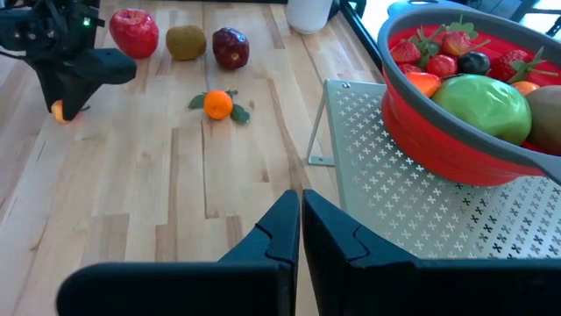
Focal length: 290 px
Input: the depth at the dark red fruit seen at (230, 44)? In centimeters, please.
Output: About 48.5 cm
Input: Edge to edge, how wide is the dark red fruit seen at (230, 44)? In centimeters, please.
Output: About 6.2 cm
Input: Give me the depth of the large green apple. In centimeters, please.
Output: About 20.9 cm
